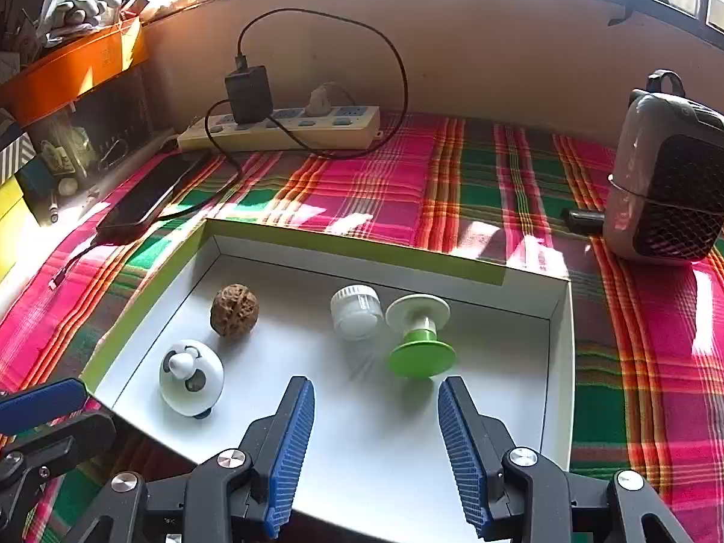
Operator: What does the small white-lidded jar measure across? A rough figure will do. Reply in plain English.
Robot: I'd put it at 26mm.
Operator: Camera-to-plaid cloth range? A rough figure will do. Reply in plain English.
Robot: Looks like 311mm.
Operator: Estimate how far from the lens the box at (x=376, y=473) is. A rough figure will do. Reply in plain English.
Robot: I'd say 157mm.
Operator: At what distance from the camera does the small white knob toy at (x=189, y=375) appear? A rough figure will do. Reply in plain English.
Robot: Approximately 172mm.
